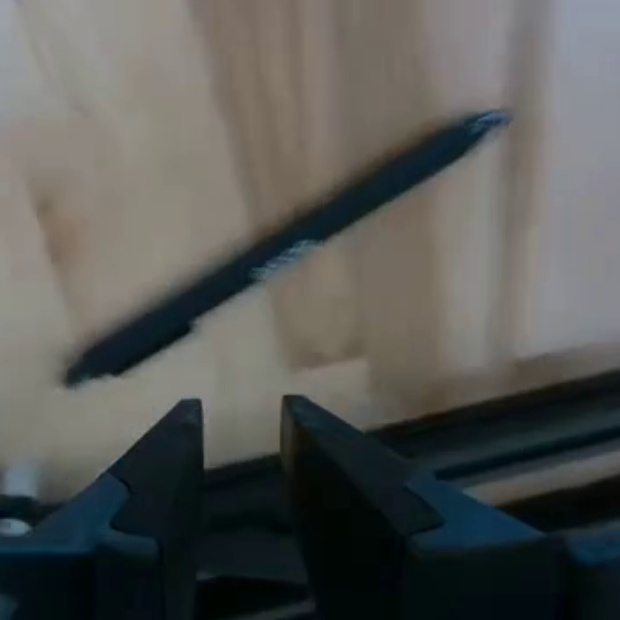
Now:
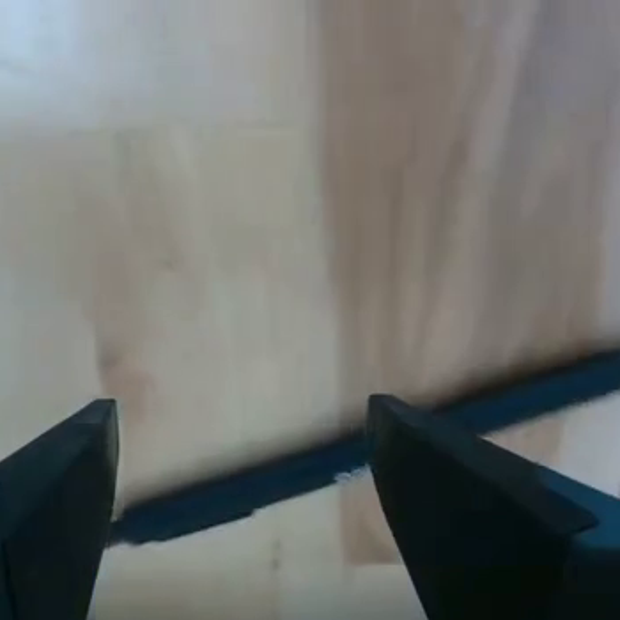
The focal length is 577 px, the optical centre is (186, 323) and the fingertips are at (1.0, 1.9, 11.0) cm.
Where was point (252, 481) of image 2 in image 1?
[186, 297]
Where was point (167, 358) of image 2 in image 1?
[90, 199]
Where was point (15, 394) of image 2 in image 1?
out of view
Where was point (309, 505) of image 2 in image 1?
[242, 311]
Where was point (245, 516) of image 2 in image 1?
[185, 332]
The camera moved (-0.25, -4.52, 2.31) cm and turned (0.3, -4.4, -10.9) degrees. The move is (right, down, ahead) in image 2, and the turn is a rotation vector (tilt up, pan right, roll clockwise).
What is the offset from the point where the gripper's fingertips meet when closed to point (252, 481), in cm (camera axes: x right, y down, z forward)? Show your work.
In image 1: (186, 297)
Lens distortion: small
Corrected for the turn = (186, 297) rotated by (-0.3, 4.4, 10.9) degrees = (235, 305)
Disparity in y = 305 − 481 = -176 px
Pixels from centre = 305 − 323 = -18 px
Depth = (focal length × move down − pixels from centre × move ahead) / disparity = (577 × (-4.52) − (-18) × 2.31) / (-176) = (-2608.04 − (-41.58)) / (-176) = -2566.46 / (-176) = 14.6 cm
Right of the camera = (x − centre x) × depth / focal length = (252 − 186) × 14.6 / 577 = 1.7 cm
Down from the camera = (y − centre y) × depth / focal length = (481 − 323) × 14.6 / 577 = 4.0 cm
Offset = (right, down, depth) − fingertips = (1.7, 4.0, 14.6) − (1.0, 1.9, 11.0) = (0.7, 2.1, 3.6) cm
Between the fingers? no
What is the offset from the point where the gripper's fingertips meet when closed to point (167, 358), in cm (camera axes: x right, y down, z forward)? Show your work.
In image 1: (90, 199)
Lens distortion: small
Corrected for the turn = (90, 199) rotated by (-0.3, 4.4, 10.9) degrees = (159, 192)
Disparity in y = 192 − 358 = -166 px
Pixels from centre = 192 − 323 = -131 px
Depth = (focal length × move down − pixels from centre × move ahead) / disparity = (577 × (-4.52) − (-131) × 2.31) / (-166) = (-2608.04 − (-302.61)) / (-166) = -2305.43 / (-166) = 13.9 cm
Right of the camera = (x − centre x) × depth / focal length = (167 − 186) × 13.9 / 577 = -0.5 cm
Down from the camera = (y − centre y) × depth / focal length = (358 − 323) × 13.9 / 577 = 0.8 cm
Offset = (right, down, depth) − fingertips = (-0.5, 0.8, 13.9) − (1.0, 1.9, 11.0) = (-1.5, -1.1, 2.9) cm
Between the fingers? no
